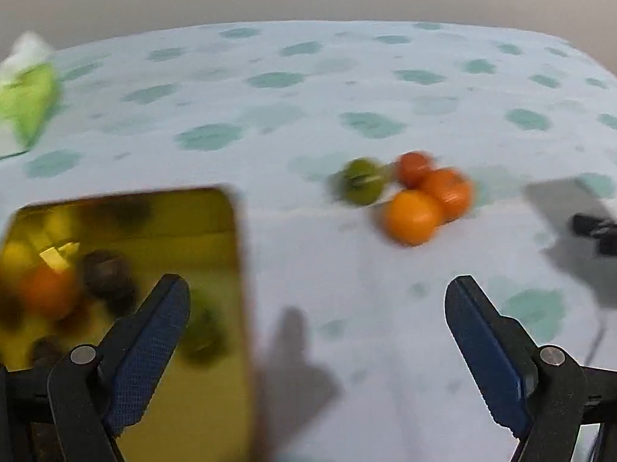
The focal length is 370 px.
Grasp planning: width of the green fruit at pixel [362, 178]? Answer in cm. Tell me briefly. The green fruit at pixel [362, 178] is approximately 3.5 cm in width.
